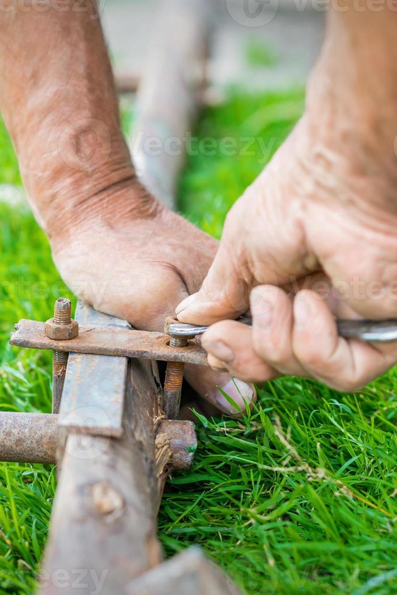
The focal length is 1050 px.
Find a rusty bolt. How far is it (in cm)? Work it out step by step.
Position in the image: (172, 379)
Opposite edges: (170, 419), (171, 319)
Span in the image = √((171 - 170)² + (419 - 319)²) = 100 px
Physical span ≈ 4.1 cm
Distance = focal length · physical span / span in the image = 1050 · 4.1 / 100 = 43.0 cm
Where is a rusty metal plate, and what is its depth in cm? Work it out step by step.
Position in the image: (110, 342)
Opposite edges: (13, 333), (205, 353)
Span in the image = √((205 - 13)² + (353 - 333)²) = 193 px
Physical span ≈ 7.7 cm
Distance = focal length · physical span / span in the image = 1050 · 7.7 / 193 = 41.9 cm
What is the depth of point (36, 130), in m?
0.504
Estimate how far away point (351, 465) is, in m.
0.436
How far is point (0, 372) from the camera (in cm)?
51.2
